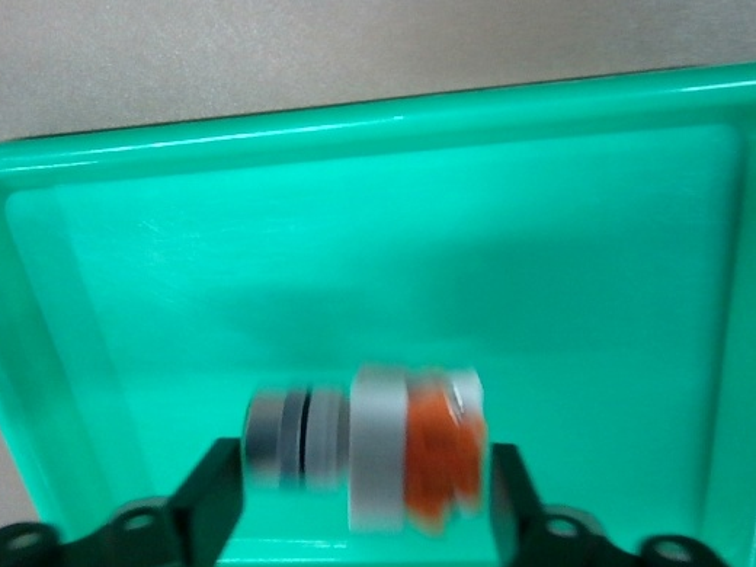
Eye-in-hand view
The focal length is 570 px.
**If we want the gripper closer to the orange-block button at column 419, row 442, do we nudge it right or left?**
Right

**If the orange-block button at column 419, row 442 were slid to the green tray at column 368, row 115, which way would it move in the image, down or up?**
Up

